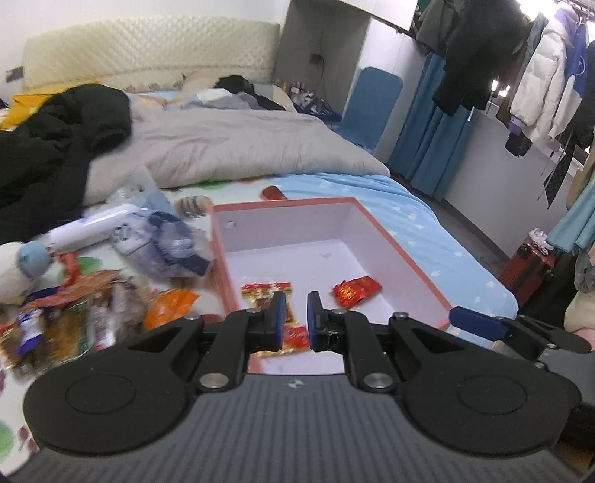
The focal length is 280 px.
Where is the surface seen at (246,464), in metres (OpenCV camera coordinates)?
(-0.009, 0.040, 0.035)

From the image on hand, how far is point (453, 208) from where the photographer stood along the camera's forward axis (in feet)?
7.136

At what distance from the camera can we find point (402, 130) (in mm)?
2262

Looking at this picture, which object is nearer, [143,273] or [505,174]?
[143,273]

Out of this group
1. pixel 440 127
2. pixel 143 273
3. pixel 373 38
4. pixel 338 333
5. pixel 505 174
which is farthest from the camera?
pixel 440 127

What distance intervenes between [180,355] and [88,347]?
0.360 metres

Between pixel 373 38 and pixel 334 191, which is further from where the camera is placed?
pixel 373 38

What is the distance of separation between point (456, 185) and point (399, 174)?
0.562 metres

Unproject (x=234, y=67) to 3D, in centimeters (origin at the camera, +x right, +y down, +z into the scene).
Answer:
(-43.5, -114.1, 163.8)

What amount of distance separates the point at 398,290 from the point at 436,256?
0.274 metres

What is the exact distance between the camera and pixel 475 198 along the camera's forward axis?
1.965 meters

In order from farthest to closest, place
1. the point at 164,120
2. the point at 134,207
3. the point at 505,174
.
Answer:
the point at 505,174 > the point at 164,120 > the point at 134,207

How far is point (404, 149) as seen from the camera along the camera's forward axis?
233.4 centimetres

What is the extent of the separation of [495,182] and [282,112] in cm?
174.3

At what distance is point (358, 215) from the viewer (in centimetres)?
57.8

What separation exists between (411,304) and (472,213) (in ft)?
6.695

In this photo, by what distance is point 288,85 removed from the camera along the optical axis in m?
1.917

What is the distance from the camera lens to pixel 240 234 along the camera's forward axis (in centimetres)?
53.2

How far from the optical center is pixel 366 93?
165.3 cm

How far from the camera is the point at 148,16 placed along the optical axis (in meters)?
1.132

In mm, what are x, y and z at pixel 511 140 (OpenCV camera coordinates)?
(1232, -533, 1184)

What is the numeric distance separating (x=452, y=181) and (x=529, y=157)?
2.554 ft

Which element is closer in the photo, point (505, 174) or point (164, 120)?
point (164, 120)
